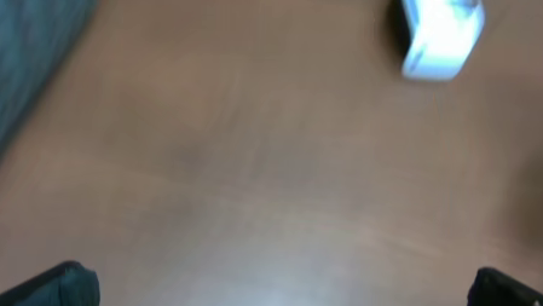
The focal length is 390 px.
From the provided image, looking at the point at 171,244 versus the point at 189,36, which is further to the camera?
the point at 189,36

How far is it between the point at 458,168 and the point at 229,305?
0.305m

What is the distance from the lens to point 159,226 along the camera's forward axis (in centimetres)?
33.5

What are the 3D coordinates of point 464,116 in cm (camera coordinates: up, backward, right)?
(4.8, -50.8, 25.4)

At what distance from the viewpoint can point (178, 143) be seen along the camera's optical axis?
15.18 inches

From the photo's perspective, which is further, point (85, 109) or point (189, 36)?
point (189, 36)

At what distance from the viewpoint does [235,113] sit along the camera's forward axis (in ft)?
1.391

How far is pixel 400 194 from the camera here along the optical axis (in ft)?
1.354

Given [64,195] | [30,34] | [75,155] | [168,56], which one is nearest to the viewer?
[30,34]

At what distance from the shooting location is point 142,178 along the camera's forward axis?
356 mm

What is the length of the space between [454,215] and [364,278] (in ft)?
0.440

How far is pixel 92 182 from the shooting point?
34.4 cm

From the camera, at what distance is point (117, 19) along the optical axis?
463mm

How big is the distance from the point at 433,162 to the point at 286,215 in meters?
0.197

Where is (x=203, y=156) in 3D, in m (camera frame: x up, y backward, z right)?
(-0.003, -0.384, -0.066)

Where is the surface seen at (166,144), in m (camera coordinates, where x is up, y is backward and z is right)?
(0.008, -0.382, -0.102)

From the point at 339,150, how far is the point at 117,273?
24.7cm

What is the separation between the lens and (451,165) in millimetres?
453

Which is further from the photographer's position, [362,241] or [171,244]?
[362,241]

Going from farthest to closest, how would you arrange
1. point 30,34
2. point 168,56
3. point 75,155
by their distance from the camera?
point 168,56, point 75,155, point 30,34

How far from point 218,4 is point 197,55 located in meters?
0.106

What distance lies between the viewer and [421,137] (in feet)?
1.536

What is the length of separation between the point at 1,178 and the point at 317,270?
0.905 ft
